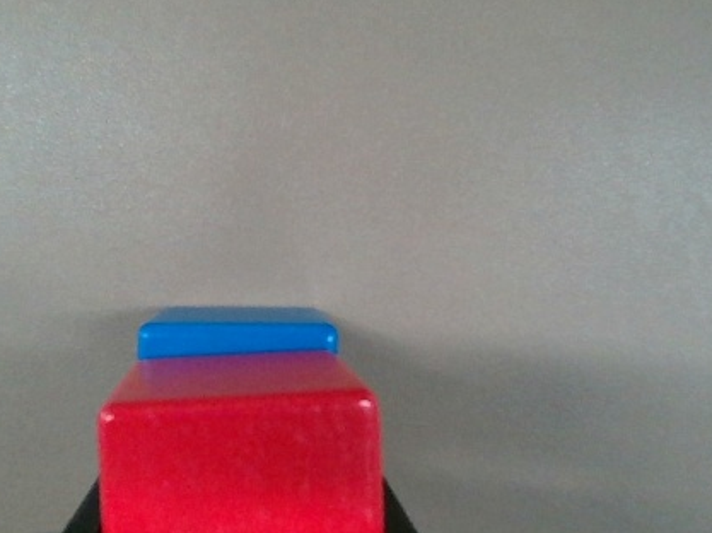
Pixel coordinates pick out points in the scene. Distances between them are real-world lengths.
Query: Any idea how far the spot at pixel (50, 429) is from the spot at pixel (26, 229)? Tell me briefly.
Result: 6.4 cm
Query: what's the real distance the spot at pixel (82, 26) to the spot at pixel (50, 286)
Tell me briefly.
Result: Around 8.2 cm.
Query: Estimate the camera's range to the spot at pixel (82, 26). Tell me briefly.
Result: Around 19.8 cm.
Query: The spot at pixel (279, 308) is how far from the spot at pixel (149, 57)? Tell me briefly.
Result: Approximately 8.8 cm.
Query: Is the spot at pixel (149, 57) at less than 40 cm from the camera? Yes or no?
Result: Yes
